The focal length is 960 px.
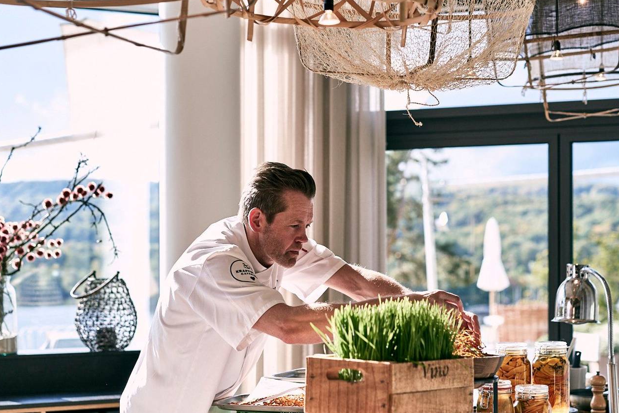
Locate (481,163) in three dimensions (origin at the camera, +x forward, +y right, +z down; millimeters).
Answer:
(4705, 842, -209)

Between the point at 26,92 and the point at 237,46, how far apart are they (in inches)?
39.9

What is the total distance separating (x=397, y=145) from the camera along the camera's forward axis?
479cm

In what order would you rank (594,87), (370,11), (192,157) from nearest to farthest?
(370,11), (594,87), (192,157)

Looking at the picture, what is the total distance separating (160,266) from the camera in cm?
450

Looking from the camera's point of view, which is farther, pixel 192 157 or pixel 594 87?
pixel 192 157

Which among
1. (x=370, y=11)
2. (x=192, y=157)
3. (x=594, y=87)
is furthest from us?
(x=192, y=157)

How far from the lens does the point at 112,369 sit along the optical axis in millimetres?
4079

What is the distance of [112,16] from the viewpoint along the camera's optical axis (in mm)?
4722

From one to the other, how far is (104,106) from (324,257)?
6.31ft

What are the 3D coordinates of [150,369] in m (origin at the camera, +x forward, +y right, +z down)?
(2.63, -0.44, 0.45)

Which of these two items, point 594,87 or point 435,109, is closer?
point 594,87

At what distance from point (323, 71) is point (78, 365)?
82.3 inches

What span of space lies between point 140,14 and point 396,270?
180 cm

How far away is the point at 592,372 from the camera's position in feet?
14.4

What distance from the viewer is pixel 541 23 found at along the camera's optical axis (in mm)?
2813

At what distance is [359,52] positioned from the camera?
222 cm

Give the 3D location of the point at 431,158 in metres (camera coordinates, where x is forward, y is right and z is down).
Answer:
(4.78, 0.61, -0.24)

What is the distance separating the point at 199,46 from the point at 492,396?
291 centimetres

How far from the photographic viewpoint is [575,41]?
3.08 meters

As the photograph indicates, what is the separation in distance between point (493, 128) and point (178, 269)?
254cm

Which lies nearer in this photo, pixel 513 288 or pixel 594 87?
pixel 594 87

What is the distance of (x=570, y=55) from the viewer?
116 inches
